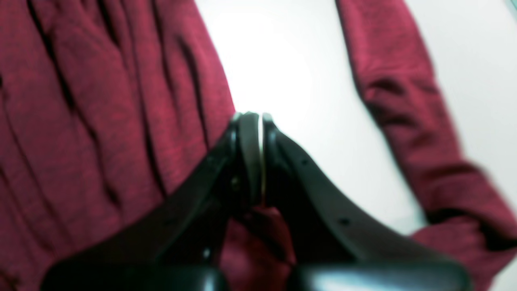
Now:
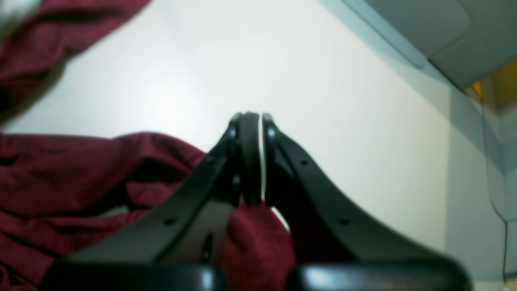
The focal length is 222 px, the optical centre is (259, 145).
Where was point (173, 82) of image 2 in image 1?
[318, 53]
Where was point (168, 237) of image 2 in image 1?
on the gripper
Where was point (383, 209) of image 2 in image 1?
out of view
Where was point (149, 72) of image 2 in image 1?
[290, 34]
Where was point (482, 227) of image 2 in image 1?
out of view
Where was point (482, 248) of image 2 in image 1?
out of view
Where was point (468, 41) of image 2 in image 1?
out of view
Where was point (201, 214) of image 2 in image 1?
on the gripper
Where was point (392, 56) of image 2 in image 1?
out of view
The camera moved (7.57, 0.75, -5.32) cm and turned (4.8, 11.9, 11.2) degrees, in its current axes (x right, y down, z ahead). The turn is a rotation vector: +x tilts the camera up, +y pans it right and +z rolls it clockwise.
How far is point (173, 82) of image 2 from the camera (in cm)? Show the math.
Match in image 1: (318, 53)
Lens distortion: small
Without the rotation = (318, 53) rotated by (-4.8, -11.9, -11.2) degrees = (254, 71)
Disparity in x = 254 - 173 = 81 px
Pixels from centre = 254 - 259 = -5 px
Depth = (focal length * move right - pixels from centre * move ahead) / disparity = (222 * 7.57 - (-5) * (-5.32)) / 81 = (1680.54 - 26.6) / 81 = 1653.94 / 81 = 20.4 cm
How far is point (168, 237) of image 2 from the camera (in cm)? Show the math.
Match in image 1: it moves with the camera, so can't triangulate
Depth ~ 5.2 cm
